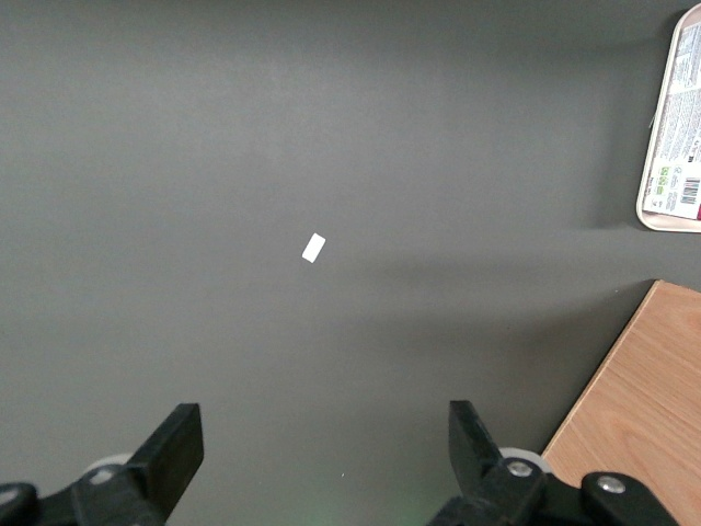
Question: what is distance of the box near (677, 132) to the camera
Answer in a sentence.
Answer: It's roughly 479 mm from the lens.

